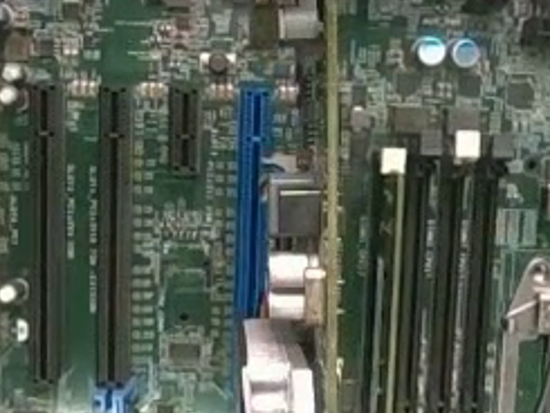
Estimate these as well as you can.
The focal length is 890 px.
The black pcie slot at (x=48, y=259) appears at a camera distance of 26.6 cm.
